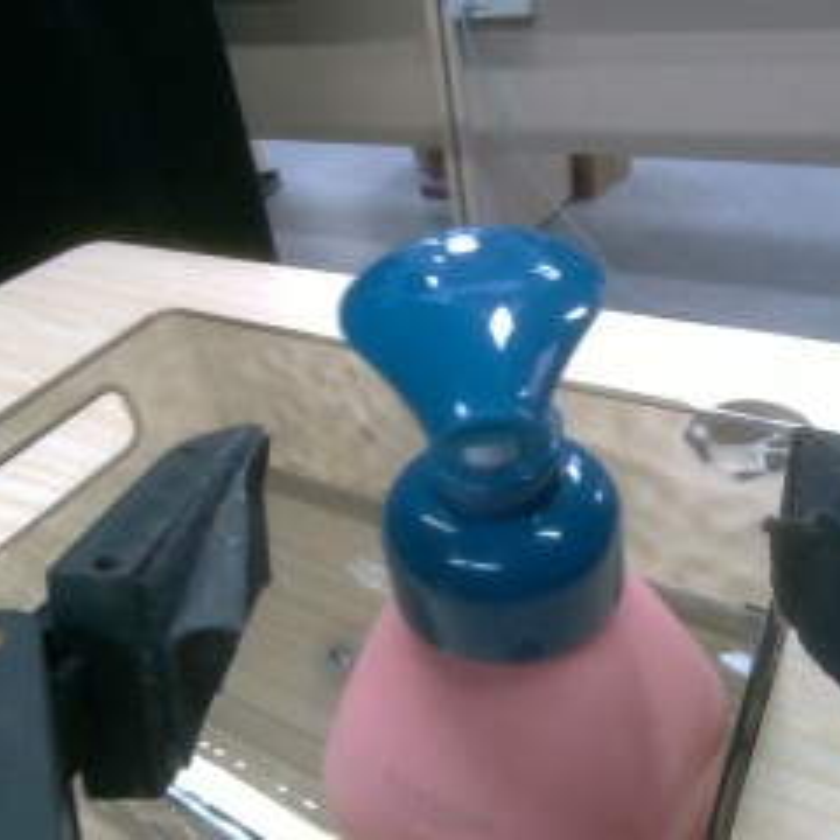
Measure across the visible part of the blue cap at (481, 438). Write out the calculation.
Actual size ~ 6.1 cm
Edge pixels: (465, 228), (499, 658)
Apparent size = sqrt((499 - 465)**2 + (658 - 228)**2) = 431 px
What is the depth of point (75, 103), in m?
1.29
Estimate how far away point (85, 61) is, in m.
1.28
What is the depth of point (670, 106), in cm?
144.9
